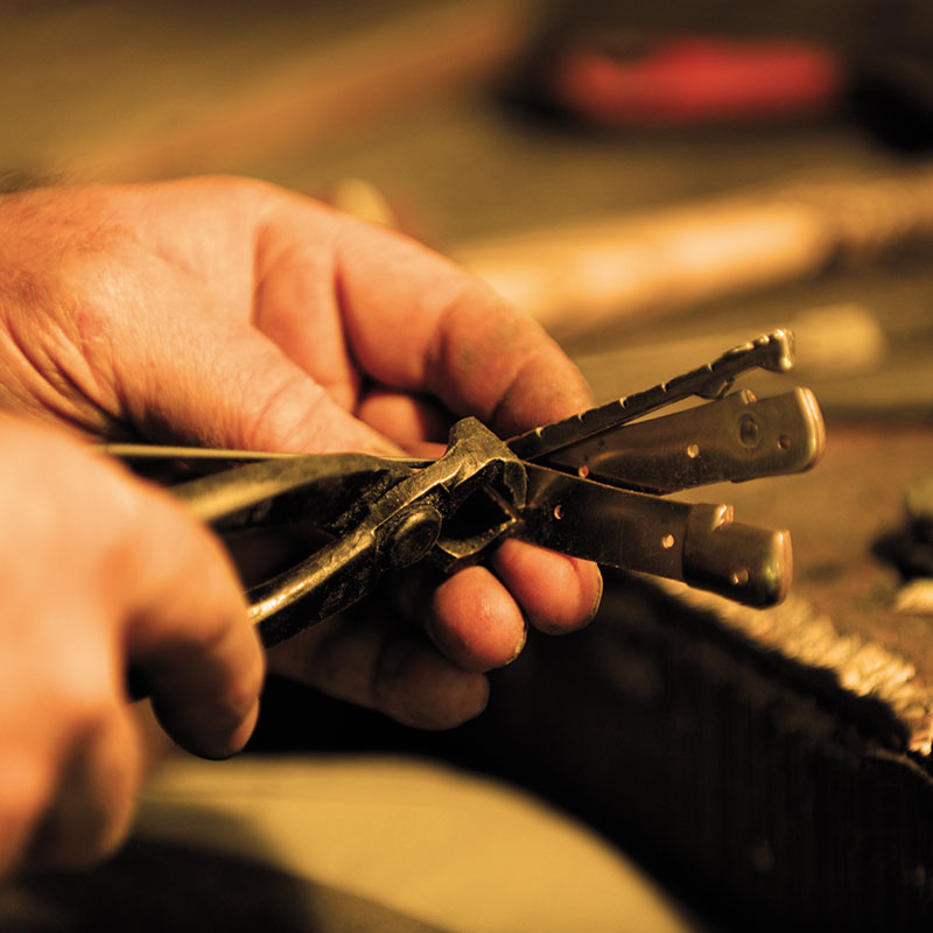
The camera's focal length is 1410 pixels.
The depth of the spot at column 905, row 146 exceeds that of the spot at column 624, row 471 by 27.6 centimeters.
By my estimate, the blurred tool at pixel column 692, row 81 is 46.8 centimeters from the camera.
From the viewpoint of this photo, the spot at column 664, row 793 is 23.3 centimeters away.
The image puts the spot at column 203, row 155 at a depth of 46.1 centimeters.
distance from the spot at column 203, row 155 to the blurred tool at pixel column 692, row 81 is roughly 16.4 centimeters
